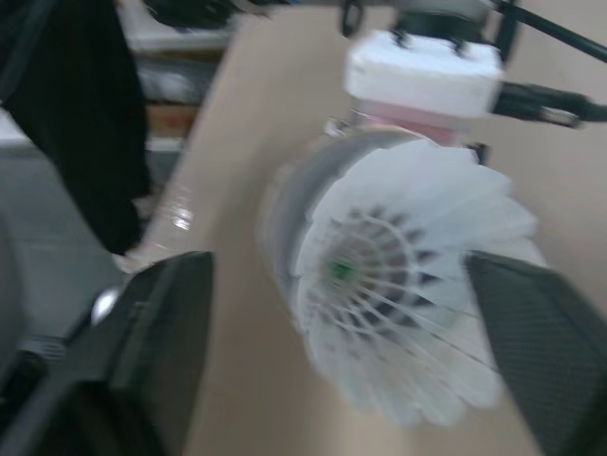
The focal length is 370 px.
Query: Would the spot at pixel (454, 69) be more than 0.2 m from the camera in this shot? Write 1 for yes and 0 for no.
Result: 0
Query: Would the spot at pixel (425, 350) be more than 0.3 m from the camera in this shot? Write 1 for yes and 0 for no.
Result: 0
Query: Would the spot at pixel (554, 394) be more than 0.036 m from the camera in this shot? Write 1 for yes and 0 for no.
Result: 1
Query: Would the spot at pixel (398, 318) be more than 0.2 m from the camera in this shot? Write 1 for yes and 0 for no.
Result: 0
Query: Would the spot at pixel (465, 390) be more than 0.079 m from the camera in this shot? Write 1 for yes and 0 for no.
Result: 1
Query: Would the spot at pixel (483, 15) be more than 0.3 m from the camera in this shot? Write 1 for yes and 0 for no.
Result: 0
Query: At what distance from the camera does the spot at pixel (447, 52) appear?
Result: It's about 0.124 m away.
